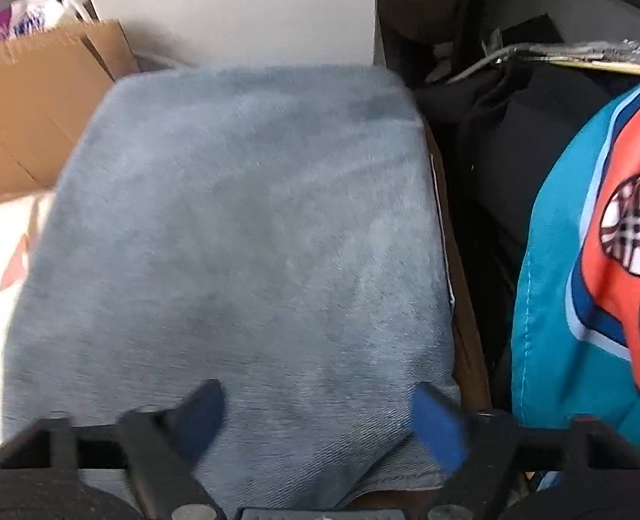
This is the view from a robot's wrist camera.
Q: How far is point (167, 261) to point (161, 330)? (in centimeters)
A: It's about 4.0 centimeters.
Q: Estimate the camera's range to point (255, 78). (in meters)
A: The depth is 0.291 meters.
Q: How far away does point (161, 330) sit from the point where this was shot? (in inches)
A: About 8.0 inches from the camera.
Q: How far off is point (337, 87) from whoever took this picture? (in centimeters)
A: About 29.0 centimeters.
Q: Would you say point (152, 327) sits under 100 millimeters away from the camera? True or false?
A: False.
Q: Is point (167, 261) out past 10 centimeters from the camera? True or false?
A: True.
